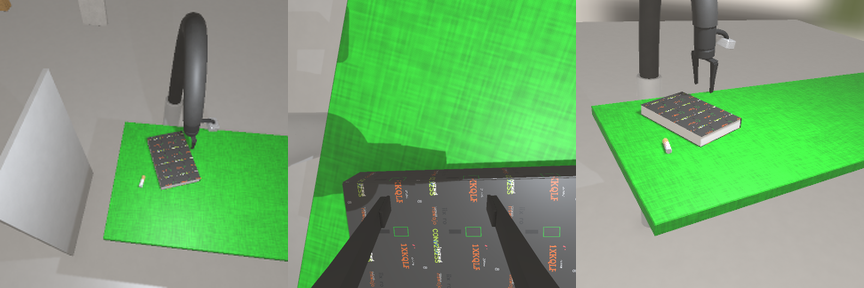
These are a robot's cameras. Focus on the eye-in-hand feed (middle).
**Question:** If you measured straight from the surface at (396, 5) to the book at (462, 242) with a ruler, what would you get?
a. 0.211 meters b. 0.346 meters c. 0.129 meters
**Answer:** a

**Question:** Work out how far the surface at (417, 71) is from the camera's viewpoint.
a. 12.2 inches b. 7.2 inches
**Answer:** b

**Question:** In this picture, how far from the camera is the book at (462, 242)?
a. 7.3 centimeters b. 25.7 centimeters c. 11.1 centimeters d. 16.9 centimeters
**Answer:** d

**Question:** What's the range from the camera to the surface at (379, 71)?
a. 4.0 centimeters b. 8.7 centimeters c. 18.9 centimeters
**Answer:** c

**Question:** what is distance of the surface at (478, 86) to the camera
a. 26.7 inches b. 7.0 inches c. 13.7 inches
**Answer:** b

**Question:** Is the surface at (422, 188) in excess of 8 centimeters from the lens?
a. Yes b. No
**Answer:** a

